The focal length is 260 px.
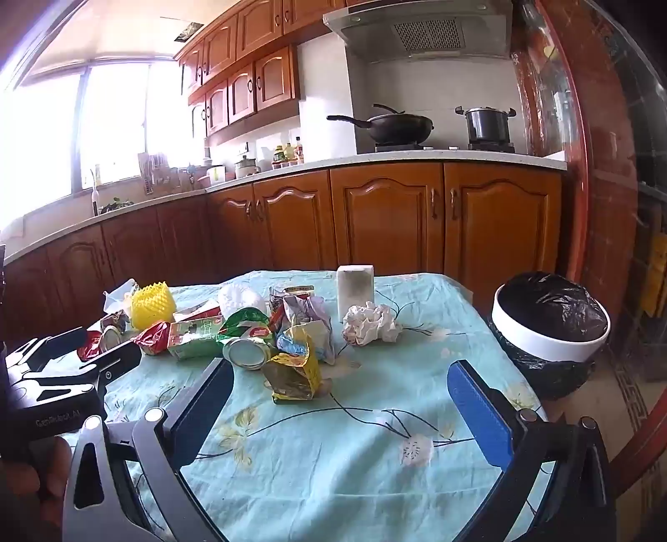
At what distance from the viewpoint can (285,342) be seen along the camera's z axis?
288 millimetres

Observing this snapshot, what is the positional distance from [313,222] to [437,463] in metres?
1.064

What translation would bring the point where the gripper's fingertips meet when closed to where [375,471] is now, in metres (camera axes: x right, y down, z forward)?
(0.026, 0.098, 0.022)

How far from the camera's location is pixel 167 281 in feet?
4.099

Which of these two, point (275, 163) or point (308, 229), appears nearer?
point (308, 229)

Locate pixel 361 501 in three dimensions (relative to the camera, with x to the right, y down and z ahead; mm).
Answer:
(15, 146, 128)

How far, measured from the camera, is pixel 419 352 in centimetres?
28.4

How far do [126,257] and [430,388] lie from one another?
4.791 feet

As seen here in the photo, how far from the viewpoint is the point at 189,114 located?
1555mm

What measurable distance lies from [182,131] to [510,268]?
2.522 metres

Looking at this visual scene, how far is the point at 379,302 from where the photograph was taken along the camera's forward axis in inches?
16.66

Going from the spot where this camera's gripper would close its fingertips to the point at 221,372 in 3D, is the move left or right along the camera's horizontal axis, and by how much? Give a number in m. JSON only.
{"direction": "left", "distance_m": 0.051}

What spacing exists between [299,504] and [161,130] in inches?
97.50

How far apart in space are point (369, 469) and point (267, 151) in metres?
2.003

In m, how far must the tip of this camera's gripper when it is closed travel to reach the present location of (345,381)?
0.141

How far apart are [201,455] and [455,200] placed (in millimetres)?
937

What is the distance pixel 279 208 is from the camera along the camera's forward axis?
116.4 centimetres

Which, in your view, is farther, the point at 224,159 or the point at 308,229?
the point at 224,159

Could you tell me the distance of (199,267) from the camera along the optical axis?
4.690ft

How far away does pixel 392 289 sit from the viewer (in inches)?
18.38

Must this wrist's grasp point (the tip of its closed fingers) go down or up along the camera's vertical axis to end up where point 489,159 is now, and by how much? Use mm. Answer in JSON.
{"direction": "up", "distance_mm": 453}

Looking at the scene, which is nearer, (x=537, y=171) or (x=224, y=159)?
(x=537, y=171)

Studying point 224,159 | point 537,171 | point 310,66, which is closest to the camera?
point 537,171

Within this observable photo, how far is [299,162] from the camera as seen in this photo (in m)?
1.389

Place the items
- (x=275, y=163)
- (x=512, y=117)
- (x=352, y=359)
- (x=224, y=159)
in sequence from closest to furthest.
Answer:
(x=352, y=359) < (x=512, y=117) < (x=275, y=163) < (x=224, y=159)

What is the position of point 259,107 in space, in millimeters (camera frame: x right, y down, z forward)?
(-503, -1129, 1279)

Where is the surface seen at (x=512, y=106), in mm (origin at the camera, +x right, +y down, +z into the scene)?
(930, -964, 883)
